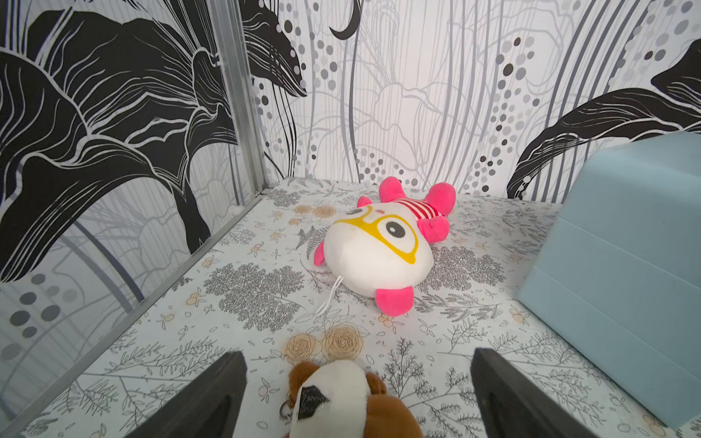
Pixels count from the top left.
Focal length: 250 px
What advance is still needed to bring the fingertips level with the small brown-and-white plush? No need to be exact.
0.04 m
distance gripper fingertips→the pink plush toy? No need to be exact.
0.16 m
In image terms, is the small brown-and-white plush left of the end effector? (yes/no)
yes
